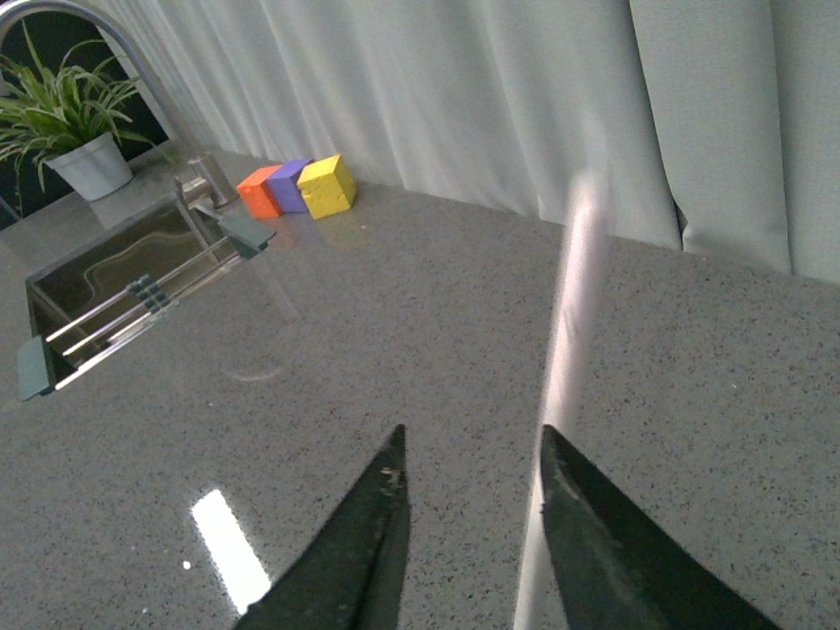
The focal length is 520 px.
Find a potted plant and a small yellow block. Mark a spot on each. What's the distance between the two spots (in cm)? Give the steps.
Potted plant: at (62, 118), depth ≈ 113.2 cm
Small yellow block: at (328, 187), depth ≈ 70.2 cm
Difference in the image plane ≈ 71.1 cm
Depth difference = 113.2 − 70.2 = 43.0 cm
Straight-line distance = √(difference in the image plane² + depth difference²) = √(71.1² + 43.0²) = 83.1 cm
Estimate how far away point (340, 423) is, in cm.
41.0
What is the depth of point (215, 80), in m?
0.984
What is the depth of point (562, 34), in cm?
38.5
